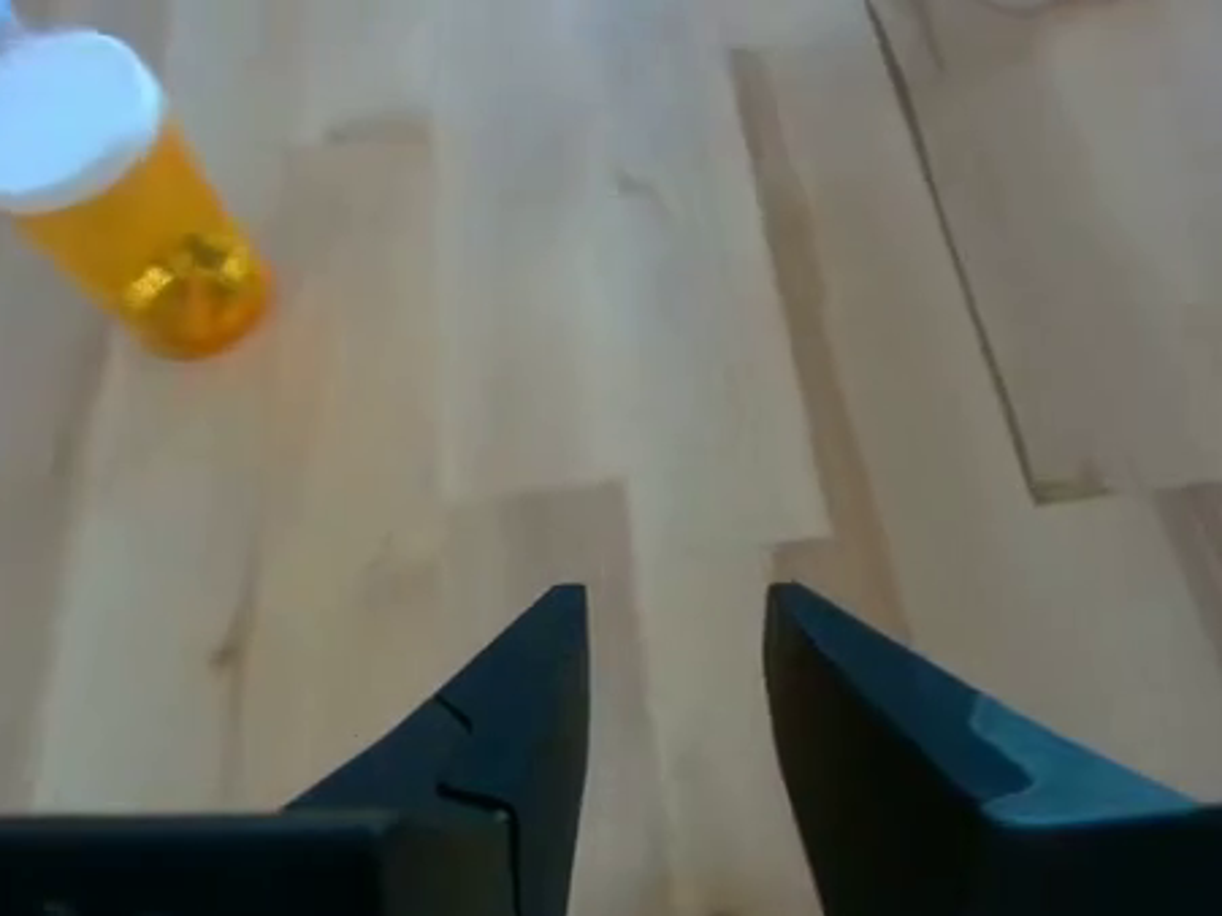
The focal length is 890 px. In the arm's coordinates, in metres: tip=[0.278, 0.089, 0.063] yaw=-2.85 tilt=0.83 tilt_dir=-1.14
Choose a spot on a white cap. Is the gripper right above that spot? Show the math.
White cap: pixel (41, 126)
Spot straight below the gripper: (733, 754)
Error right in the picture ≈ -0.130 m
Error up in the picture ≈ 0.114 m
Picture right, in the arm's axes = (cos(yaw), sin(yaw)) = (cos(-2.85), sin(-2.85)) = (-0.958, -0.287)
Picture up, in the arm's axes = (-sin(yaw), cos(yaw)) = (0.287, -0.958)
Move = error right * picture right + error up * picture up = -0.130 * (-0.958, -0.287) + 0.114 * (0.287, -0.958) = (0.157, -0.072) m
Target = tip + move = (0.278, 0.089) + (0.157, -0.072) = (0.435, 0.017) m
Distance to move = sqrt(0.157^2 + (-0.072)^2) = 0.173 m
Lined up (within 0.02 m)? 0.173 >= 0.02, so no
